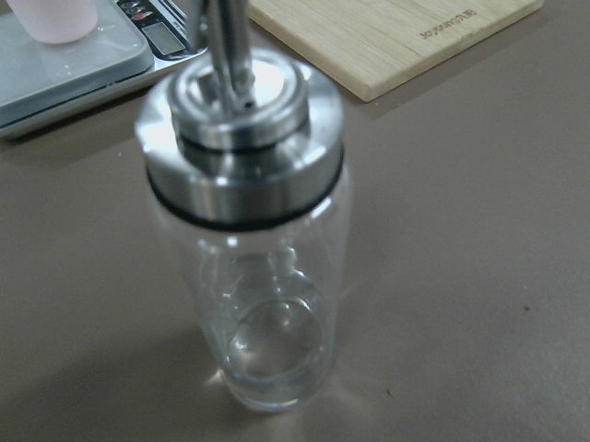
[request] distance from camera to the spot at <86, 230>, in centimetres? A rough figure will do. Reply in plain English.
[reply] The spot at <86, 230> has a depth from the camera of 29 centimetres.
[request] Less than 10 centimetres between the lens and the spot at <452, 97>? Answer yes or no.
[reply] No.
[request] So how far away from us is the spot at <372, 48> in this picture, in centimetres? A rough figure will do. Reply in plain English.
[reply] The spot at <372, 48> has a depth from the camera of 37 centimetres.
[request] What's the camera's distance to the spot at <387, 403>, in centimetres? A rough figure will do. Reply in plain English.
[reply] The spot at <387, 403> has a depth from the camera of 22 centimetres.
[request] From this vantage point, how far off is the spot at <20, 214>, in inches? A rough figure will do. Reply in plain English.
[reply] The distance between the lens and the spot at <20, 214> is 12 inches.
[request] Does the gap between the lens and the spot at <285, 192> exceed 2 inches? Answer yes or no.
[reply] Yes.
